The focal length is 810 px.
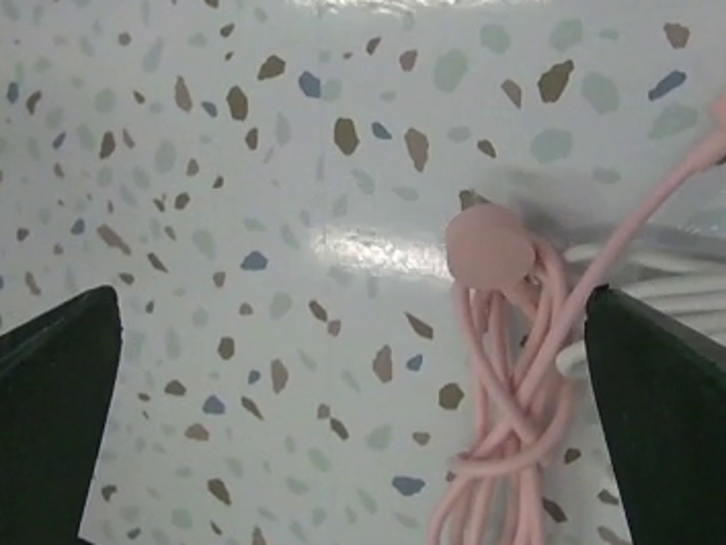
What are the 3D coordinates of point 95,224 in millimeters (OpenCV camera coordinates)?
(-173, -32, 520)

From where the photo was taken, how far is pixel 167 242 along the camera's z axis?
488mm

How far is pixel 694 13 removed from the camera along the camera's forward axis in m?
0.306

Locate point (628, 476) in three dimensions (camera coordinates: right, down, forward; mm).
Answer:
(41, 32, 129)

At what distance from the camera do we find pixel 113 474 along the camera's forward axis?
571mm

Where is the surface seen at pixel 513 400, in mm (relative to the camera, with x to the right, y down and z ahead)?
(63, 54, 347)

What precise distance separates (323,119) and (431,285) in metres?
0.100

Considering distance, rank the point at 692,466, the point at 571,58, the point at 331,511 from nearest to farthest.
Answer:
the point at 692,466, the point at 571,58, the point at 331,511

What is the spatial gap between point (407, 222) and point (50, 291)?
29.3 centimetres

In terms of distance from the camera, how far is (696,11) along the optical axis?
30.5cm

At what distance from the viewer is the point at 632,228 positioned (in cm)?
31.5

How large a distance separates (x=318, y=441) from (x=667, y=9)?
28.9 centimetres

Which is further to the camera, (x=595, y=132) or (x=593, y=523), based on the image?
(x=593, y=523)

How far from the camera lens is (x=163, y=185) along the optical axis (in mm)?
479

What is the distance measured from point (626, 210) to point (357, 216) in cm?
13.5

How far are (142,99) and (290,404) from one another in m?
0.198

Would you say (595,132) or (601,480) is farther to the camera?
(601,480)

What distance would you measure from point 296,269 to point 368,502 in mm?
135

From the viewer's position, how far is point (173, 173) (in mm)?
472

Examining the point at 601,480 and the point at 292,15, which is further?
the point at 292,15

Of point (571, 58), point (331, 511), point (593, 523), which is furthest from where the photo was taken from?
point (331, 511)

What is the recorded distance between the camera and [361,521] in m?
0.459

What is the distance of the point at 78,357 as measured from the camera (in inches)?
5.05
